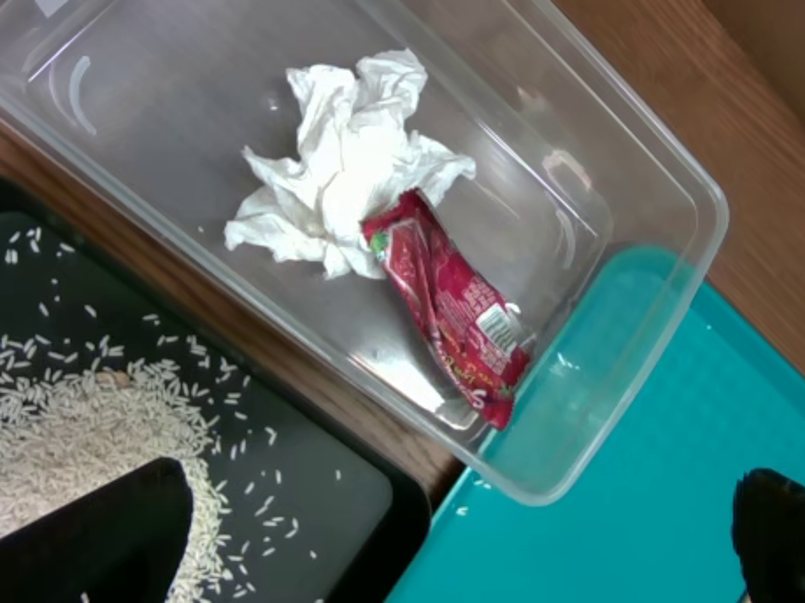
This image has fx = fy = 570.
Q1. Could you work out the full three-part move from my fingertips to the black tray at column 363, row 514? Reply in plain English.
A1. For the jaws to reach the black tray at column 363, row 514, they need to travel 56 millimeters left, 180 millimeters down and 158 millimeters forward.

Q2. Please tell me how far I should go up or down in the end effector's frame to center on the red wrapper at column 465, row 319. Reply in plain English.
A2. The TCP, moving up or down in the tool frame to center on the red wrapper at column 465, row 319, needs to go 83 millimeters down.

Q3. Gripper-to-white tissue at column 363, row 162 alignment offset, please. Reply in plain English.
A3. Depth aside, aligning with the white tissue at column 363, row 162 needs a move of 49 millimeters left and 6 millimeters up.

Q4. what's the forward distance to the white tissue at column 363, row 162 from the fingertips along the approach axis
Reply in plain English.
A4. The axial distance from the jaws to the white tissue at column 363, row 162 is 203 millimeters.

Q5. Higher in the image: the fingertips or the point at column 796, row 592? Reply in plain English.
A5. The fingertips are higher in the image.

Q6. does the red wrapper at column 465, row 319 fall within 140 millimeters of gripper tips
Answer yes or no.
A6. No.

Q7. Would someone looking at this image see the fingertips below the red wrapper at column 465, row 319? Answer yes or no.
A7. Yes.

